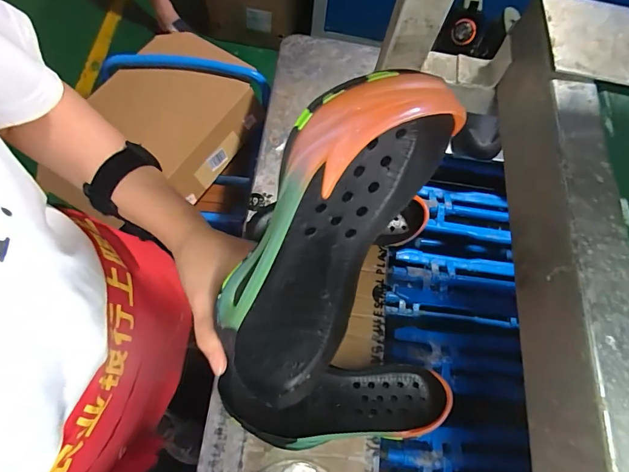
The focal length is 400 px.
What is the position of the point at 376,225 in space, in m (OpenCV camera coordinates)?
(0.043, -0.007, 0.272)

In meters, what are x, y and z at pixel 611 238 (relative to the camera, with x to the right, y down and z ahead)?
(0.200, 0.002, 0.260)

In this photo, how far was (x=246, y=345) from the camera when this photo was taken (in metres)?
0.31

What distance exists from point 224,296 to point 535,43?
0.34 meters

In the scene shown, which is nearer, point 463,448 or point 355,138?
point 355,138

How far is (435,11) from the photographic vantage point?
33.5 centimetres

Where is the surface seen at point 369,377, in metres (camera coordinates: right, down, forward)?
(0.071, 0.183, 0.513)

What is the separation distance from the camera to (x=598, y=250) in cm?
25.6

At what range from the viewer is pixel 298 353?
0.34m

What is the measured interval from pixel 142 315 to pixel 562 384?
0.40 m

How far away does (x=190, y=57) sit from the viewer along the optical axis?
89.8cm

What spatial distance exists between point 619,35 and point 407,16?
0.18 m

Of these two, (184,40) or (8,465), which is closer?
(8,465)

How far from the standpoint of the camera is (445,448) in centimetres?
58.3

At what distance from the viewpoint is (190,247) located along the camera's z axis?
327 millimetres

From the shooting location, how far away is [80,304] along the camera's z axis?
0.26m

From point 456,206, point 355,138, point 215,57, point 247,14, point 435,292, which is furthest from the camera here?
point 247,14

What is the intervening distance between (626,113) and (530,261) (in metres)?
0.14

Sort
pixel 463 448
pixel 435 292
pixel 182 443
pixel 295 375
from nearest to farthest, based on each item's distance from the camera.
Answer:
pixel 295 375 → pixel 463 448 → pixel 435 292 → pixel 182 443

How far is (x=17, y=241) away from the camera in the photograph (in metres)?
0.21

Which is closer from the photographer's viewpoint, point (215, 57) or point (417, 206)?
point (417, 206)

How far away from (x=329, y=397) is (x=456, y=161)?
0.51m

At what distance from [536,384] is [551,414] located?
0.02 metres
